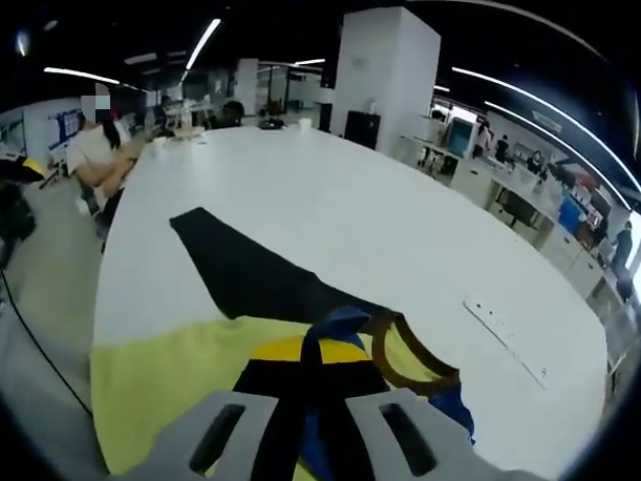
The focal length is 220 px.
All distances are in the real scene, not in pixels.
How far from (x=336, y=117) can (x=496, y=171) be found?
2.316 metres

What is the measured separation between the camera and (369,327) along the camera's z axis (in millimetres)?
279

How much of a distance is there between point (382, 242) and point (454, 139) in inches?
84.56

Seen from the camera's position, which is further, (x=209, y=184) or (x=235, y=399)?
(x=209, y=184)

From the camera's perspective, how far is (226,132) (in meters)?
1.210

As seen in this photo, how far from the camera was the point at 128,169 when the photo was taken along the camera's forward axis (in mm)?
759

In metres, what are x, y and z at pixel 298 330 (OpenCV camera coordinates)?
(-0.027, 0.115, 0.267)

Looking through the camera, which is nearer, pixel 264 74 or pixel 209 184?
pixel 209 184

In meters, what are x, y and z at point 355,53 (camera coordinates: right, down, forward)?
(0.504, -2.546, 2.197)

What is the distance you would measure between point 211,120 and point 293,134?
3.980 metres

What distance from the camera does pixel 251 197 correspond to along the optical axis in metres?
0.530

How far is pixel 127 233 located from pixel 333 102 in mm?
3326

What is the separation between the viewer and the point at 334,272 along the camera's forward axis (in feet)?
1.197

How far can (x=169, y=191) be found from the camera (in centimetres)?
52.7

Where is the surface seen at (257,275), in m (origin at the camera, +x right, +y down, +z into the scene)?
(-0.098, 0.055, 0.333)

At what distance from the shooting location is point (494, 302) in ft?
1.104

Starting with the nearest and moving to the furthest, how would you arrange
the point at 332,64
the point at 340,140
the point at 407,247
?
the point at 407,247 < the point at 340,140 < the point at 332,64

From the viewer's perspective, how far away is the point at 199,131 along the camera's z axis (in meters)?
1.122

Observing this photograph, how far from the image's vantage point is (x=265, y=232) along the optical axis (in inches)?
16.77

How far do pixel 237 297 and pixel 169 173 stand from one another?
62.3 cm

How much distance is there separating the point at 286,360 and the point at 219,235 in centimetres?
36.7

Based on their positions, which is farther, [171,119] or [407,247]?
[171,119]

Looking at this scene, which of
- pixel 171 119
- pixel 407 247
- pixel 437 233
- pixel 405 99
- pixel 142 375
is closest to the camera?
pixel 142 375
